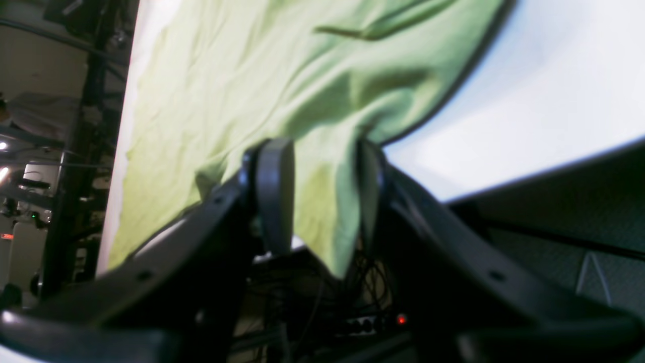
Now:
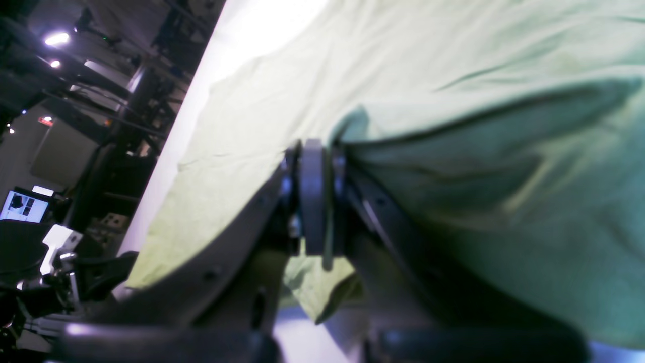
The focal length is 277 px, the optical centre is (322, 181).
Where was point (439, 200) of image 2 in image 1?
out of view
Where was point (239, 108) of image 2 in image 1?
[160, 78]
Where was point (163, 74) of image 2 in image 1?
[95, 119]
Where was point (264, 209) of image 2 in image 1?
on the gripper
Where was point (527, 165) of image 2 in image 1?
out of view
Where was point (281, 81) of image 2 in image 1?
[183, 32]
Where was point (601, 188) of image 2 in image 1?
out of view
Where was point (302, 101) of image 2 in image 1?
[200, 28]
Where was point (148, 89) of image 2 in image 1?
[85, 134]
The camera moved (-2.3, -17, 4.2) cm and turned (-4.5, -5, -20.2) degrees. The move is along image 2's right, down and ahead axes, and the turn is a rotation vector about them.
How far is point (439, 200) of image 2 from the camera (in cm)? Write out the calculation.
Match in image 1: out of view, so can't triangulate
Depth ~ 12.4 cm
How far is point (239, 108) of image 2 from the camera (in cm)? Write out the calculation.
Match in image 1: (160, 78)
Lens distortion: small
Corrected for the turn = (160, 78) rotated by (4.5, 5, 20.2) degrees = (233, 11)
Disparity in y = 11 - 108 = -97 px
Pixels from centre = 11 - 181 = -170 px
Depth = (focal length * move down - pixels from centre * move ahead) / disparity = (277 * (-17) - (-170) * 4.2) / (-97) = (-4709 - (-714)) / (-97) = -3995 / (-97) = 41.2 cm
